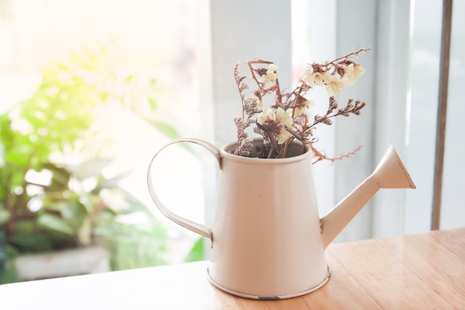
Now find how far the watering can spout near 365,193 is from the dried flower bouquet near 292,105.
Straight line: 8.9 cm.
Now find how far the white watering can near 276,221 is from the watering can handle near 164,209.
Straight line: 8.6 cm.
Now find how far the surface at 200,42 is from the surface at 258,218.
Straight line: 39.4 cm.
Now find how far the surface at 223,206 is from the surface at 289,234.
Straight line: 5.3 cm.
Estimate depth: the watering can spout.
It's 65.1 cm away.
Which one's nearer, the surface at 200,42 or the white watering can near 276,221?
Looks like the white watering can near 276,221.
